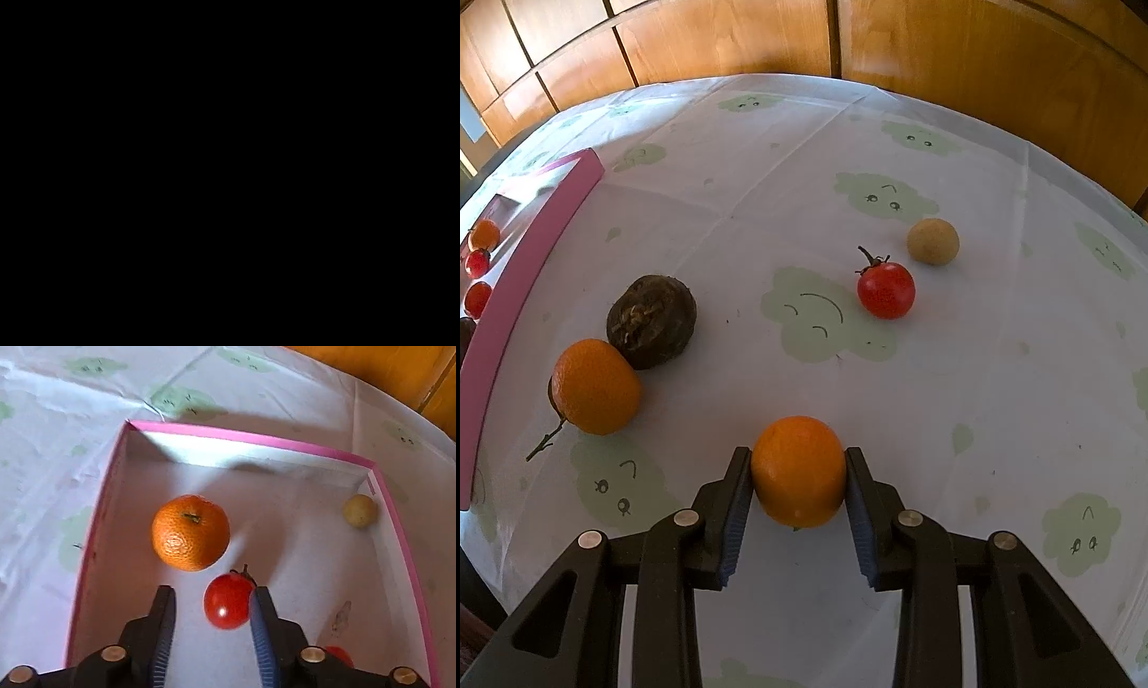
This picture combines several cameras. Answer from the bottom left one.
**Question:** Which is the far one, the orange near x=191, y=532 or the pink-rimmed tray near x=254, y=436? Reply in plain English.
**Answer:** My answer is the pink-rimmed tray.

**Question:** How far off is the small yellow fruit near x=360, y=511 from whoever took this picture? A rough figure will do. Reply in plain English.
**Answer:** Roughly 8 inches.

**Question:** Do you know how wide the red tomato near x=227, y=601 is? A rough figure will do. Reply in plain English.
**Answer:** I'd put it at 1 inch.

